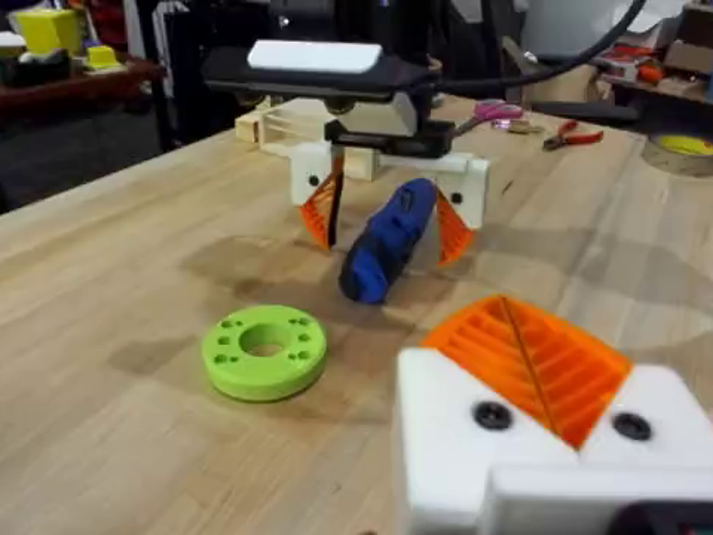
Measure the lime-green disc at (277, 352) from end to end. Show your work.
Physical size: about 8.5 cm
Edge pixels: (202, 352), (324, 352)
Size in the image = 324 - 202 = 122 px
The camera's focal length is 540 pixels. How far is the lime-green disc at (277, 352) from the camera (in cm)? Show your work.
Distance = focal length * physical size / size in the image = 540 * 8.5 / 122 = 37.6 cm
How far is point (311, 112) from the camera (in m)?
0.739
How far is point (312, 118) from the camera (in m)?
0.718
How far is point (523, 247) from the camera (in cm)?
56.4
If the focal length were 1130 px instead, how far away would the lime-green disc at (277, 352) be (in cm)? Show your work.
Distance = focal length * physical size / size in the image = 1130 * 8.5 / 122 = 78.7 cm
